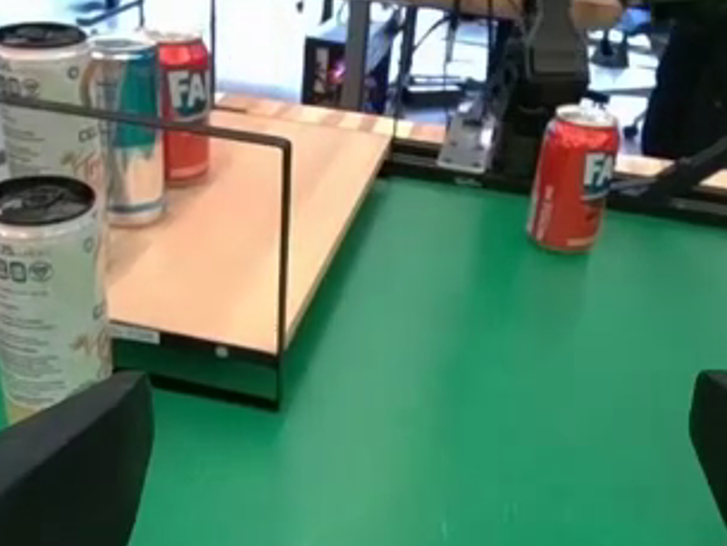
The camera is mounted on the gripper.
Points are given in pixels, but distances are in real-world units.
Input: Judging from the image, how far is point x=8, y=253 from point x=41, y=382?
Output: Roughly 73 millimeters in a straight line.
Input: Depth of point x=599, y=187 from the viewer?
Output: 671 millimeters.
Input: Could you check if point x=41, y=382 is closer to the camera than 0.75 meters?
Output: Yep
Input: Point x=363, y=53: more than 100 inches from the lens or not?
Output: Nope
